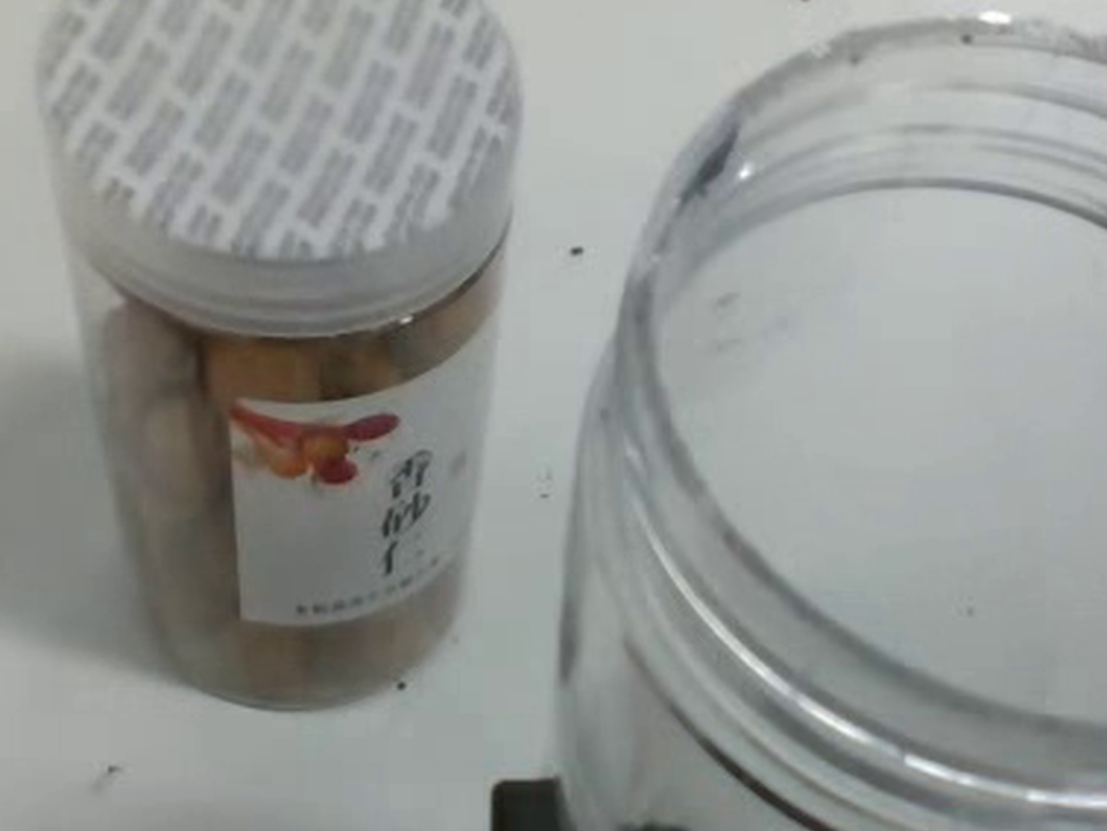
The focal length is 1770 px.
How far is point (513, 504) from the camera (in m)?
0.351
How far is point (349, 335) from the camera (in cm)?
23.6
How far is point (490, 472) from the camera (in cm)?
35.5
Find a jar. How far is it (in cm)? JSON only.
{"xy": [285, 138], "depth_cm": 23.2}
